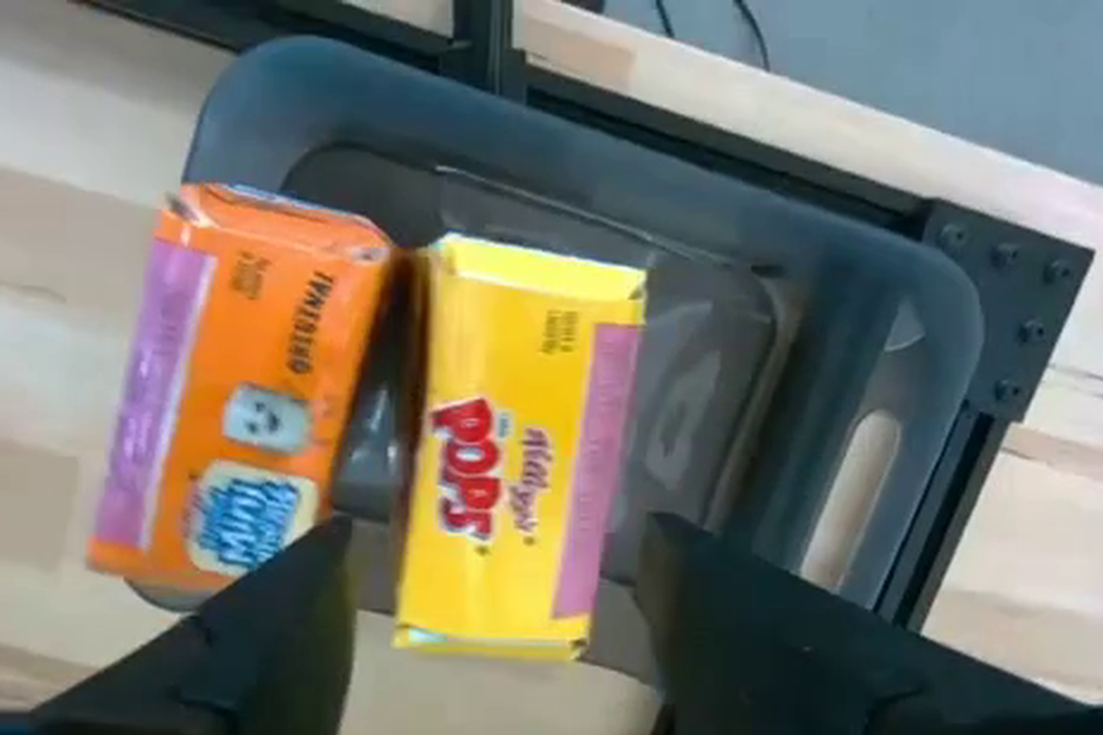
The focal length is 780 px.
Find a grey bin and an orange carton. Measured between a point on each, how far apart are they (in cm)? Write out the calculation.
Grey bin: pixel (852, 312), depth ≈ 25.7 cm
Orange carton: pixel (229, 386), depth ≈ 13.2 cm
Difference in the image plane ≈ 17.5 cm
Depth difference = 25.7 - 13.2 = 12.5 cm
Distance = sqrt(difference in the image plane^2 + depth difference^2) = sqrt(17.5^2 + 12.5^2) = 21.5 cm
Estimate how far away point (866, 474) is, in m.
0.28
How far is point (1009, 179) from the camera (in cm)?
27.3
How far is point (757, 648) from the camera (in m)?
0.08
